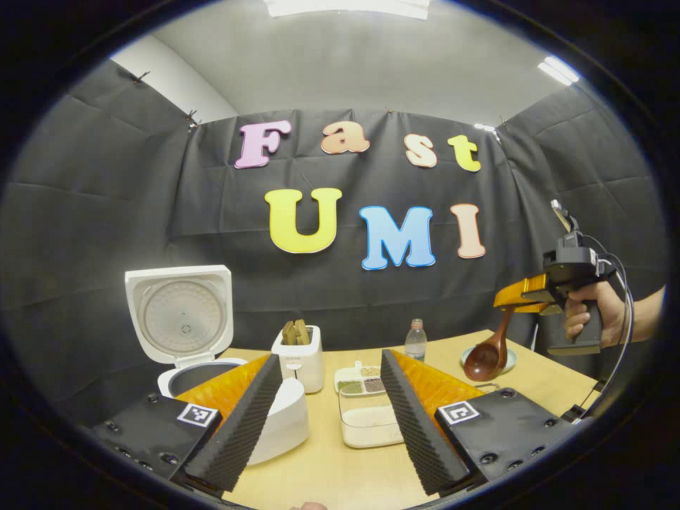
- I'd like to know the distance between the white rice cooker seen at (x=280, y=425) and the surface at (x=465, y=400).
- It comes to 13.1 inches.
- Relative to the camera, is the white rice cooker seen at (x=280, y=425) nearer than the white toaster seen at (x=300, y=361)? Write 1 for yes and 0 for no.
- 1
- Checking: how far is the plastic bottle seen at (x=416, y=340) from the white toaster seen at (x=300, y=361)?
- Best guess: 13.1 inches.
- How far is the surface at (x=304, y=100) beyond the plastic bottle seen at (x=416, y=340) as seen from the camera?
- 54.1 inches.
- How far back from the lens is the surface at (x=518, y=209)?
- About 36.5 inches from the camera.
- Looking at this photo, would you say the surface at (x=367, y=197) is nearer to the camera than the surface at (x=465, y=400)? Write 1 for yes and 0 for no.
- 0
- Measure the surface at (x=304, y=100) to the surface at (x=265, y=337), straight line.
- About 102.9 inches apart.
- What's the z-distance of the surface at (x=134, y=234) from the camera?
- Its depth is about 26.3 inches.
